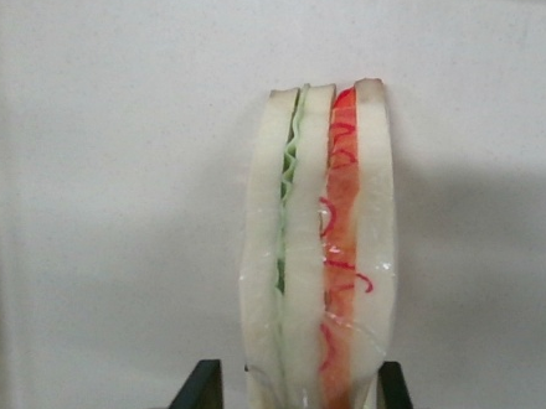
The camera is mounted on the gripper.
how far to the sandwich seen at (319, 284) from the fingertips 3.7 centimeters
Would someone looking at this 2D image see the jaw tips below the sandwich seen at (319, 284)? yes
